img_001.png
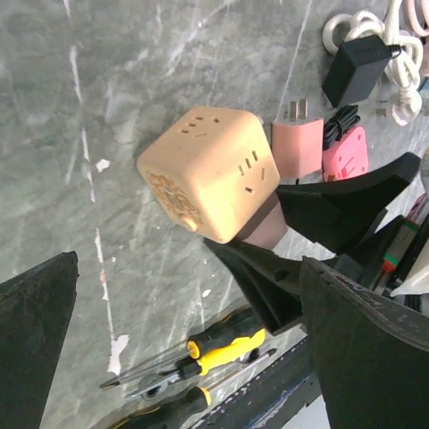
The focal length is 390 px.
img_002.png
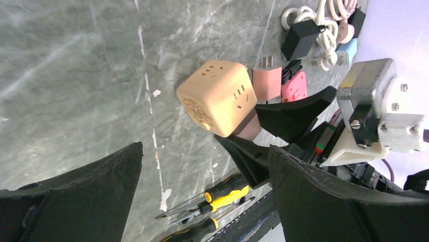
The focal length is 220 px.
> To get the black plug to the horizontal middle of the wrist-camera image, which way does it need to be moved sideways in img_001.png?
left
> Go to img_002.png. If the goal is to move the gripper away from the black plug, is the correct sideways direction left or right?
left
